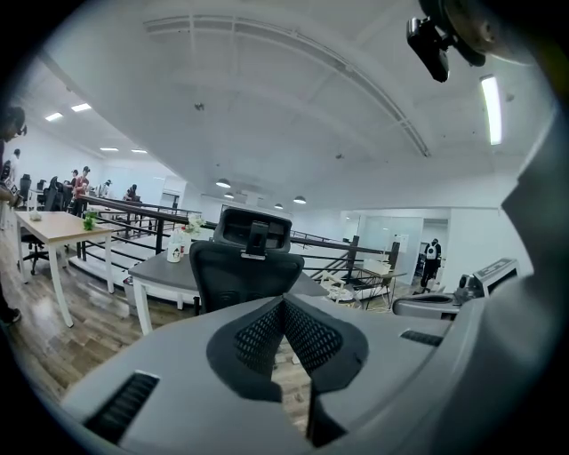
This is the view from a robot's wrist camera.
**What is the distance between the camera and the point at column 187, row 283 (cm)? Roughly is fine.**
55

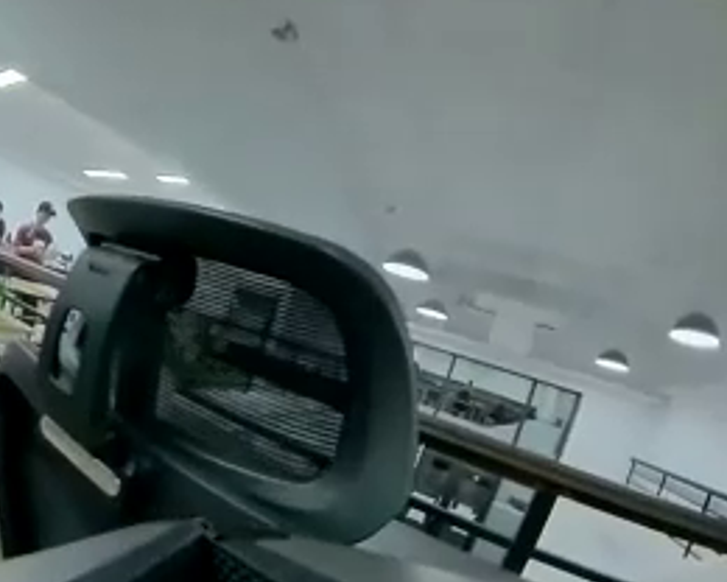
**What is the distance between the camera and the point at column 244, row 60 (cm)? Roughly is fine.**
312

